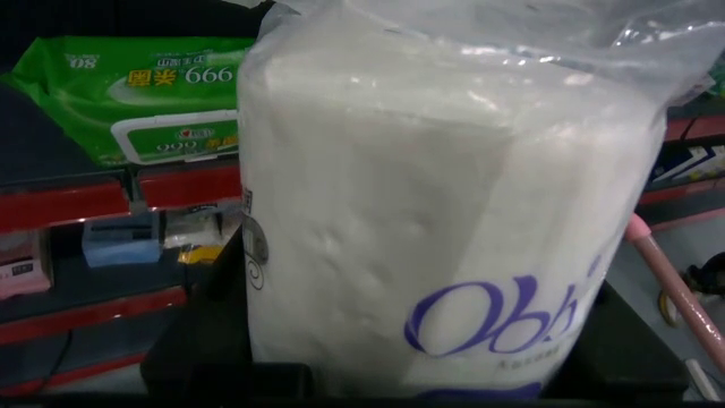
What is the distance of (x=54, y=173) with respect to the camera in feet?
1.070

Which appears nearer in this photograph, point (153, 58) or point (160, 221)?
point (153, 58)

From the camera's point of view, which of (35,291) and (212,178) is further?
(35,291)

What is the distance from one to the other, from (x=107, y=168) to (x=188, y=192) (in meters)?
0.071

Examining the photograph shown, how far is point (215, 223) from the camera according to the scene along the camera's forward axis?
0.735 m

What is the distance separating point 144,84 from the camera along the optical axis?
270mm

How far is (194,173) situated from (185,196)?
29mm

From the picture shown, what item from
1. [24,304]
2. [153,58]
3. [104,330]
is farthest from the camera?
[104,330]

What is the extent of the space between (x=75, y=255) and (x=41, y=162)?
442 mm

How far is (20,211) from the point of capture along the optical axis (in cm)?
32.1

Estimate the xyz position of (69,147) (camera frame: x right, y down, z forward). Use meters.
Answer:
(-0.269, -0.054, 0.338)

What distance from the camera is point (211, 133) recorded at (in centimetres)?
30.9

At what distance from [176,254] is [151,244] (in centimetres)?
5.0

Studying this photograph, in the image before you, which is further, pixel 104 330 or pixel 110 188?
pixel 104 330

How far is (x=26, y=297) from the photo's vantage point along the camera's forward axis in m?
0.628

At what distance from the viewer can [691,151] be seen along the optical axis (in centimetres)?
106.6

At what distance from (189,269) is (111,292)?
134 mm

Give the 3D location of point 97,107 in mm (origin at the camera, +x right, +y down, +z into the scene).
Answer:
(-183, -69, 255)

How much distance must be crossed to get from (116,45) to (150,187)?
0.412 feet

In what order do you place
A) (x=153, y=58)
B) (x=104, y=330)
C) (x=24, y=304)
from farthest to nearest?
(x=104, y=330), (x=24, y=304), (x=153, y=58)

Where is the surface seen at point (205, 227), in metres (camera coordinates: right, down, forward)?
(-0.306, 0.041, 0.723)

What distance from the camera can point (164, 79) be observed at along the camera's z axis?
10.87 inches

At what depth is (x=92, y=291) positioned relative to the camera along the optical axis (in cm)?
66.1
